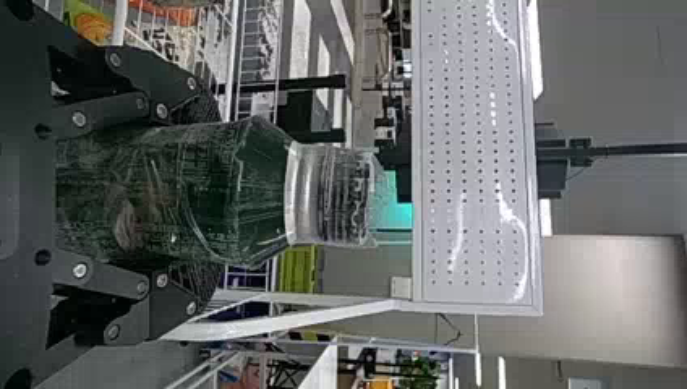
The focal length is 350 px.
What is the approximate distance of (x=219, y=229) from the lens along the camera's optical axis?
0.366ft

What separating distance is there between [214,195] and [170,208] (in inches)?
0.71

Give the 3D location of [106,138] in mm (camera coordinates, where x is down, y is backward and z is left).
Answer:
(-19, -123, 86)

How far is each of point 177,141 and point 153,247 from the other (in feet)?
0.12

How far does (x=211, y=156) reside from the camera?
0.11m

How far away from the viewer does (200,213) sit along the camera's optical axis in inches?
4.43

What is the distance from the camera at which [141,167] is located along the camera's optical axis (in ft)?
0.39

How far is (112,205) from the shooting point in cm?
12.1

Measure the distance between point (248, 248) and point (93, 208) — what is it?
0.06m

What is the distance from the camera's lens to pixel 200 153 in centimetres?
11.3

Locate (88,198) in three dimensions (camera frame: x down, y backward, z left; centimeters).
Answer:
(0.2, -12.2, 9.1)

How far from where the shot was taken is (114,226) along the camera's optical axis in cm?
12.2

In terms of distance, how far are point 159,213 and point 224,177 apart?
1.11 inches

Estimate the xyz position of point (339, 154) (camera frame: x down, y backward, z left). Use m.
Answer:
(-0.013, -0.117, 0.003)

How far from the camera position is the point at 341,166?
0.378 feet

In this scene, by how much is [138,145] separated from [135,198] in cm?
1.8

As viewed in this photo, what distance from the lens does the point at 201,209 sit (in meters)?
0.11
